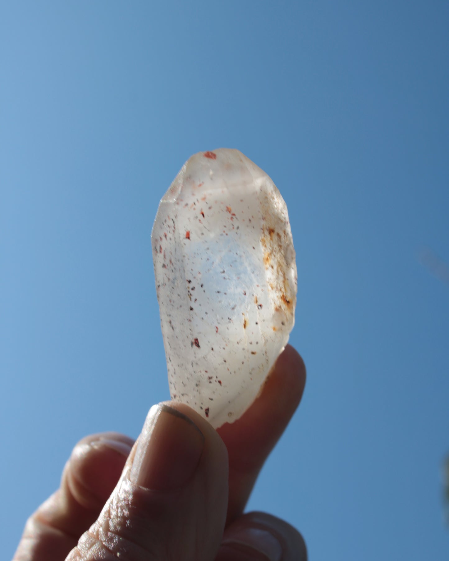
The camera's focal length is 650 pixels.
Distance of the quartz crystal at (223, 281) from the lens, in cm? Just the number.
13
Tell me how far it is between the surface at (211, 304) and the surface at (234, 178). In cm, please. Just the number.
3
Given 9.3 cm, is the surface at (196, 468) nearer the camera than that? (yes/no)
no
Estimate how far from the lens the surface at (234, 178) is. In cm, please. Just the number.
13
Determine the distance from the surface at (207, 371) to the quartz crystal at (223, 281). In cm, please. Just the number.
2
